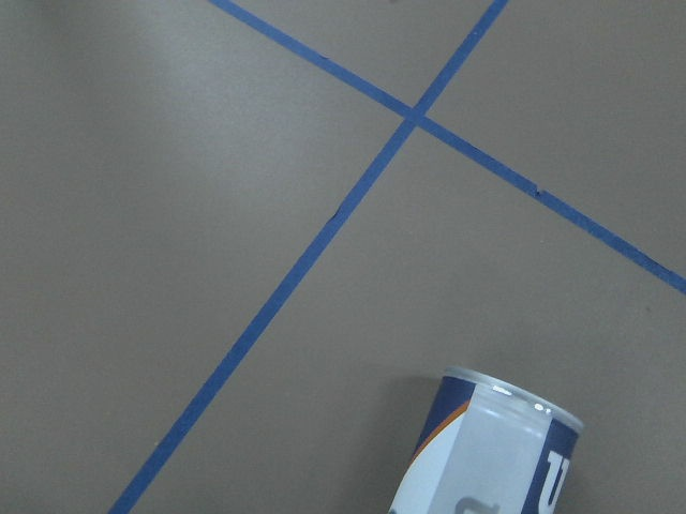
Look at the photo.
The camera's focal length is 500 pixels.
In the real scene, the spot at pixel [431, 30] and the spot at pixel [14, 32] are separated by 319mm, point to point.
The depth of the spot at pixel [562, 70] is 377mm.
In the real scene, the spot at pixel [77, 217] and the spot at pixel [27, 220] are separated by 34mm, point to point.
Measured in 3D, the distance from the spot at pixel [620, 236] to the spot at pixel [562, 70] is 135mm.
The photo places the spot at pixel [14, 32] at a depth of 377mm.
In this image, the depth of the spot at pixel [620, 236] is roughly 342mm.
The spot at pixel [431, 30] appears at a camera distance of 384mm.
